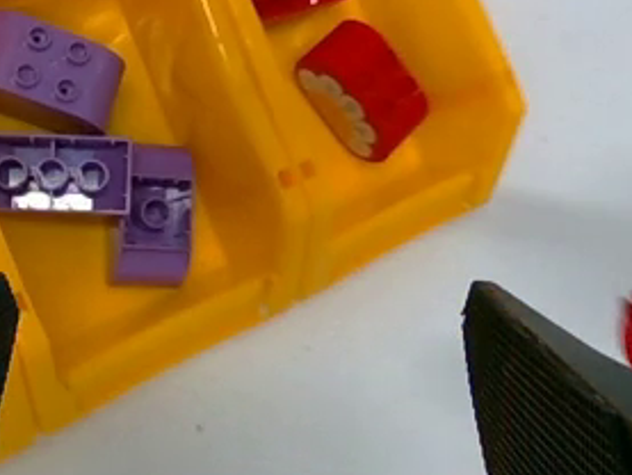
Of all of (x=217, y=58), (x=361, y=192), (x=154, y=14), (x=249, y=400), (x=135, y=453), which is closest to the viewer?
(x=217, y=58)

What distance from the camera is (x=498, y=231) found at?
19.22 inches

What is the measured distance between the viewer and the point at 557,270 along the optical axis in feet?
1.658

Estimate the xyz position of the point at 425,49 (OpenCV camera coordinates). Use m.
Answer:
(0.052, -0.090, 0.425)

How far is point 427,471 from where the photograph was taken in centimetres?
45.9

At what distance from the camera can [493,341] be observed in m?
0.133

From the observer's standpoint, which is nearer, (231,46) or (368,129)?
(231,46)

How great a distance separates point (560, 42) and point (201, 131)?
0.811ft

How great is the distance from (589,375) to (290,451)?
334mm

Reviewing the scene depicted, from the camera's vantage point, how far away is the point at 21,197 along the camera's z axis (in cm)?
35.1

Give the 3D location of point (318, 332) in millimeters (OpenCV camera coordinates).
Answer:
(1, 45, 434)

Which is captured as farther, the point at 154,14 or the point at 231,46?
the point at 154,14

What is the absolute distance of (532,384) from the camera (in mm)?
114

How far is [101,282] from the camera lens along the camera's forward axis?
1.263 ft

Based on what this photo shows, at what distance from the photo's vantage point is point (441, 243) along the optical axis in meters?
0.470

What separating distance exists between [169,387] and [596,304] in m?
0.255

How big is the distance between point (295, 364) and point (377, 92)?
133mm

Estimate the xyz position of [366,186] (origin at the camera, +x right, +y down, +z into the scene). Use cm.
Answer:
(2.5, -2.6, 44.9)

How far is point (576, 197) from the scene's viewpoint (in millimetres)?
515

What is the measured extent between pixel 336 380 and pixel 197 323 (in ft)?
0.333

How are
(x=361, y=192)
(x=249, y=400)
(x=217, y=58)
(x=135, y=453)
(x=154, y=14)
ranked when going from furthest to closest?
(x=361, y=192) → (x=249, y=400) → (x=135, y=453) → (x=154, y=14) → (x=217, y=58)

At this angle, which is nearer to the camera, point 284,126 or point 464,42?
point 284,126

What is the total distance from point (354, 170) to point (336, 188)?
0.014m
